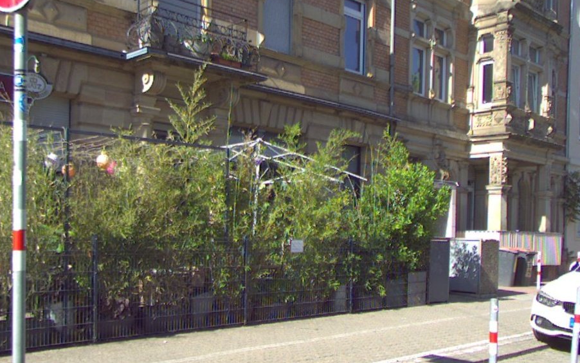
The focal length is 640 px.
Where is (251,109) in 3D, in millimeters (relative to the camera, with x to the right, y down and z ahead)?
(-854, -1471, 13894)

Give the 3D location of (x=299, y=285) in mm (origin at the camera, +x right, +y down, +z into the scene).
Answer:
(141, 1618, 10352)

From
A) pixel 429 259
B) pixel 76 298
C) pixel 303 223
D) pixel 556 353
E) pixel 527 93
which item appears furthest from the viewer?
pixel 527 93

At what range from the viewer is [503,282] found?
1832cm

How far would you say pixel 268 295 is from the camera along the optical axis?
979cm

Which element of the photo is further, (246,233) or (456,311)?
(456,311)

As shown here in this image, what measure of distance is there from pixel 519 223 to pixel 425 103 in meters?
6.70

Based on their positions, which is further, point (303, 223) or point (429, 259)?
point (429, 259)

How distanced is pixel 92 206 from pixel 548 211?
1797 cm

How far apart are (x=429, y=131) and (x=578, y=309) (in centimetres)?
1142

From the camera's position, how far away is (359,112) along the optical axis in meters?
16.6

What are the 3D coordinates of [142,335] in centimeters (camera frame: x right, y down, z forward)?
(-189, 188, 790)

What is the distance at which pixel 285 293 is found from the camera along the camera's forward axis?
1001cm

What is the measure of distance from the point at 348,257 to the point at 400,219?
1670 mm

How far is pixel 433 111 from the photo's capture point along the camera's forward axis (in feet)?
63.1

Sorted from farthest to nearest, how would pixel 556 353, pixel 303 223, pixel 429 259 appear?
1. pixel 429 259
2. pixel 303 223
3. pixel 556 353

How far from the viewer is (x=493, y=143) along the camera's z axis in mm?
20083

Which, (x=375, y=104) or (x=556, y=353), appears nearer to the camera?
(x=556, y=353)

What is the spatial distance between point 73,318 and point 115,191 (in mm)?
1582

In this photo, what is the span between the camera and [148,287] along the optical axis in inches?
321

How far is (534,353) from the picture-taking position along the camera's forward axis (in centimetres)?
850

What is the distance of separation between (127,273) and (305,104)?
814 cm

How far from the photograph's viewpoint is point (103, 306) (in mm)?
7542
